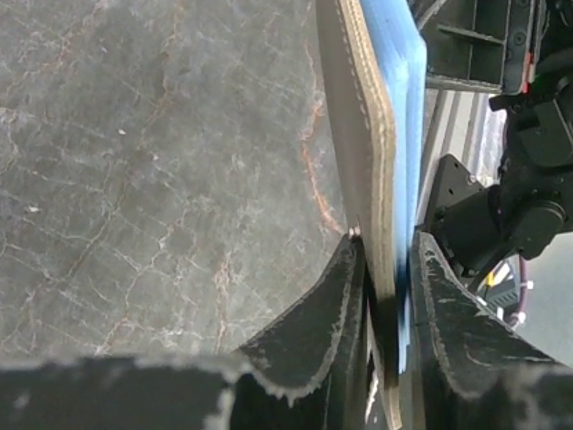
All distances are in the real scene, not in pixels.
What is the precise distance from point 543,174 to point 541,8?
0.161 meters

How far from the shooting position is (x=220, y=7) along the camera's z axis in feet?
1.539

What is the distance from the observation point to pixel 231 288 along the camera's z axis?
374 mm

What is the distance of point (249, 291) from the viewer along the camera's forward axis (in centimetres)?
38.1

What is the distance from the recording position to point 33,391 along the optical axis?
38 mm

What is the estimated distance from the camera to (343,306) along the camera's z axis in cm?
9.9

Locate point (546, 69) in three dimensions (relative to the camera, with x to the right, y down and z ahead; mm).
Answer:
(162, -91, 348)

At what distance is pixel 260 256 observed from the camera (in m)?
0.396

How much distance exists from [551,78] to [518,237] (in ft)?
0.439

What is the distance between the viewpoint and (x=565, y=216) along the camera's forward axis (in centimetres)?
41.1

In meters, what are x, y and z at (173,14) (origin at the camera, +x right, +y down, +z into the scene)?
(-0.079, -0.143, 0.435)

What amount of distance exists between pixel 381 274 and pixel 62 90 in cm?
29.6

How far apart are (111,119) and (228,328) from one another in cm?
14.0

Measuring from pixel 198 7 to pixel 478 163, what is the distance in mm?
342

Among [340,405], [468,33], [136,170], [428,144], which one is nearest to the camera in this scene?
[340,405]

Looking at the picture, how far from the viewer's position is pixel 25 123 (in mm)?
338

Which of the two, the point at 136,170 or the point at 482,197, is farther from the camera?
the point at 482,197

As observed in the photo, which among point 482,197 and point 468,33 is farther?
point 482,197

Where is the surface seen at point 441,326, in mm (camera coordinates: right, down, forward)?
(23, 17, 87)

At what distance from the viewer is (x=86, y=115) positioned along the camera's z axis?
1.186ft

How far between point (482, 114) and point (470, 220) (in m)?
0.256

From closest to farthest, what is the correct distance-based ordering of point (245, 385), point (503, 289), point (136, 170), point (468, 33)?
point (245, 385)
point (468, 33)
point (136, 170)
point (503, 289)

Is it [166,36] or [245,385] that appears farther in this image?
[166,36]
